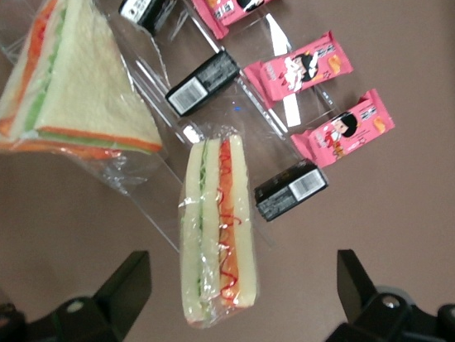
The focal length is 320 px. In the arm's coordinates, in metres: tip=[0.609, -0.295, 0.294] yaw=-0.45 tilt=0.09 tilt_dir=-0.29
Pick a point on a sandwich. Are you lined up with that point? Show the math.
Sandwich: at (217, 230)
Going straight down, the gripper lands at: (243, 198)
Error right in the image ≈ -0.019 m
Error up in the image ≈ -0.019 m
Image right, in the arm's axes = (cos(yaw), sin(yaw)) = (cos(-0.45), sin(-0.45)) = (0.900, -0.435)
Image up, in the arm's axes = (-sin(yaw), cos(yaw)) = (0.435, 0.900)
Move = error right × image right + error up × image up = -0.019 × (0.900, -0.435) + (-0.019) × (0.435, 0.900) = (-0.025, -0.009) m
Target = tip + move = (0.609, -0.295) + (-0.025, -0.009) = (0.584, -0.304) m
Distance to move = √((-0.025)² + (-0.009)²) = 0.027 m
Lined up (within 0.02 m)? 0.027 ≥ 0.02, so no
